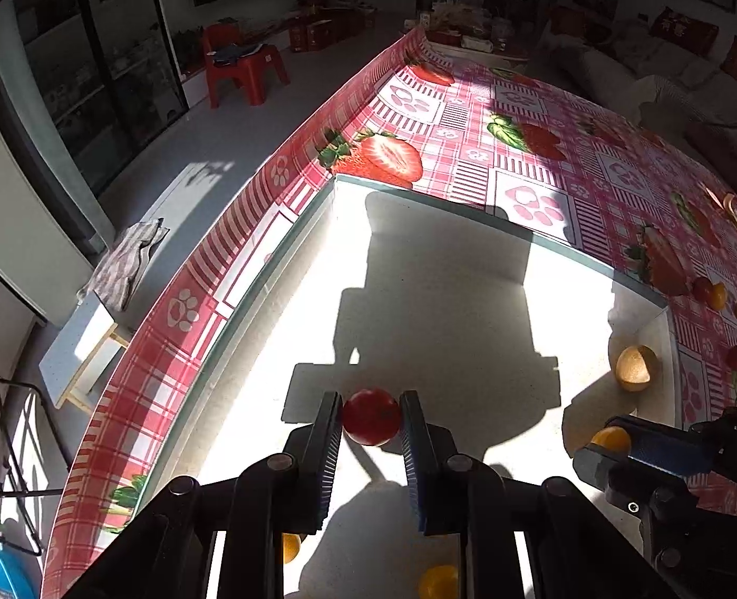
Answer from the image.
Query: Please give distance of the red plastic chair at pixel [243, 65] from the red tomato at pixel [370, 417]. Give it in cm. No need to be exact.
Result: It's about 191 centimeters.
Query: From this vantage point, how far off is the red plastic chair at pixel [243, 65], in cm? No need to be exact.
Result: The depth is 133 centimeters.
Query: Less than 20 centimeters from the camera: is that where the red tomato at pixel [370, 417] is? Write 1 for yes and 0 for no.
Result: 1
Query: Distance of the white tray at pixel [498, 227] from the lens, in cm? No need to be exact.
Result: 15 centimeters.
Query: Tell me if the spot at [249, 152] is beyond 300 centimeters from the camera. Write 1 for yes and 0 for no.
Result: 0
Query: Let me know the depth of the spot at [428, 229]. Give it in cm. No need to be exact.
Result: Roughly 16 centimeters from the viewpoint.
